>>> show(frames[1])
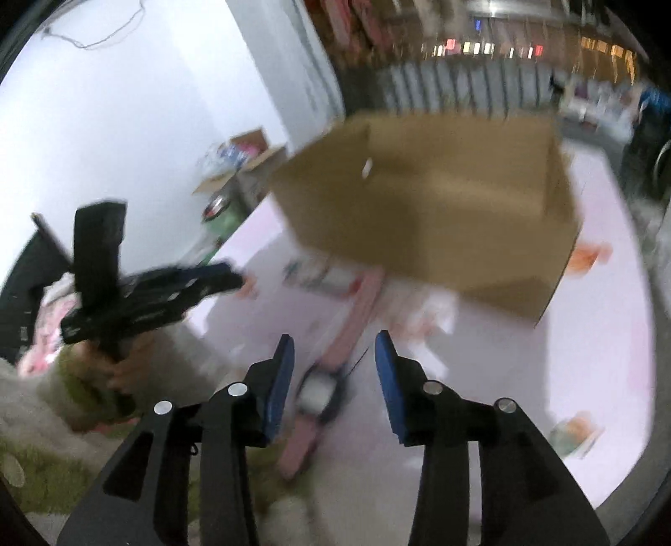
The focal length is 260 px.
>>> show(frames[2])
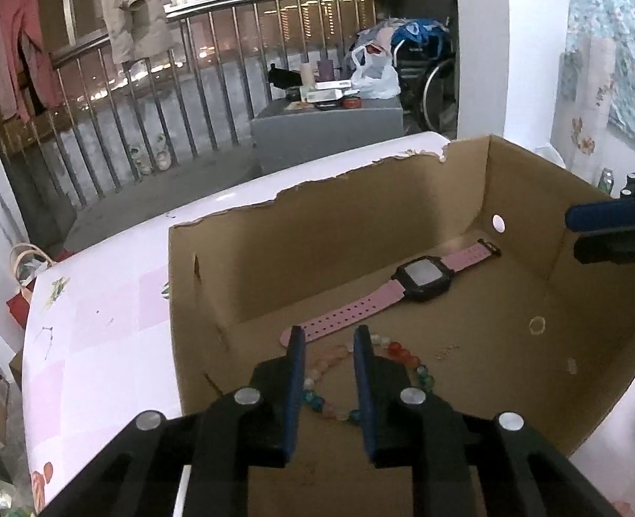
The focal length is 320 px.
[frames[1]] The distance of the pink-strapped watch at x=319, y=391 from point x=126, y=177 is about 154.8 cm.
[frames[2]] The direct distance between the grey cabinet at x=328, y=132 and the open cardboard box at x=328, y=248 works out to 94.0 cm.
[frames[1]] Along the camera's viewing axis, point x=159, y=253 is 132.8 cm out.
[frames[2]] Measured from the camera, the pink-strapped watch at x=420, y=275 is 27.5 cm away.
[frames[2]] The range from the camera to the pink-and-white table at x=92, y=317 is 30.7 cm.
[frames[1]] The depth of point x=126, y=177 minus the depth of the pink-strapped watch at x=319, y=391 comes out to 82.0 cm.
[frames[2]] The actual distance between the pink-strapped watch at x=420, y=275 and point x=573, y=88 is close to 158.8 cm.
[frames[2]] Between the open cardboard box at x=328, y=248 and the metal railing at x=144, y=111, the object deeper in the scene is the metal railing.
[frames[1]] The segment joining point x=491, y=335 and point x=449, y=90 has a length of 237.5 cm.
